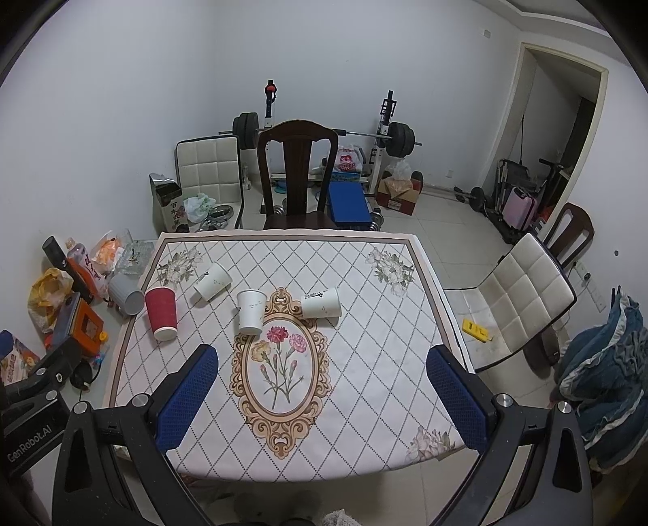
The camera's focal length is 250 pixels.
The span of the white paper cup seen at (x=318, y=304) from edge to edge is 6 cm.
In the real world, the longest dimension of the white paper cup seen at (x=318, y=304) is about 9 cm.
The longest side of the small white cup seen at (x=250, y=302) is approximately 10 cm.
